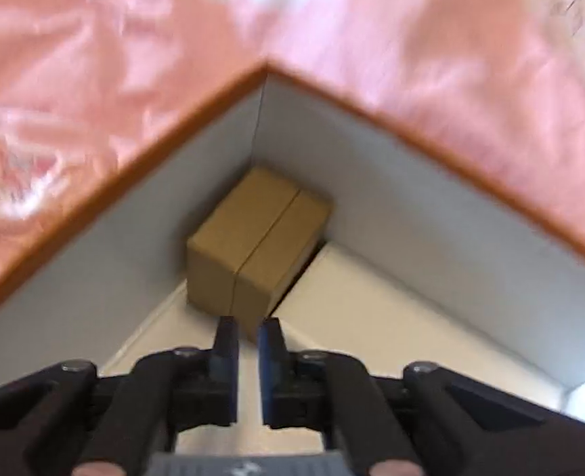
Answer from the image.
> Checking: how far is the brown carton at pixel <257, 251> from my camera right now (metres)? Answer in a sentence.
Seen from the camera, the brown carton at pixel <257, 251> lies at a depth of 0.220 metres.
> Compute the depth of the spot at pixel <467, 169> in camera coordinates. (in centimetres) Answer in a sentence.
The spot at pixel <467, 169> lies at roughly 19.0 centimetres from the camera.
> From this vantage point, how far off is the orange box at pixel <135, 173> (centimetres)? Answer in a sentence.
The orange box at pixel <135, 173> sits 16.2 centimetres from the camera.
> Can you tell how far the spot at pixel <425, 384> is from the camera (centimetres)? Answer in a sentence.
Looking through the camera, the spot at pixel <425, 384> is about 8.5 centimetres away.
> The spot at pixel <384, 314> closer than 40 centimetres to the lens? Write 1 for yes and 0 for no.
1
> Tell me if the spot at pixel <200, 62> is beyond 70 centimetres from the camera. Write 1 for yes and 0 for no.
0
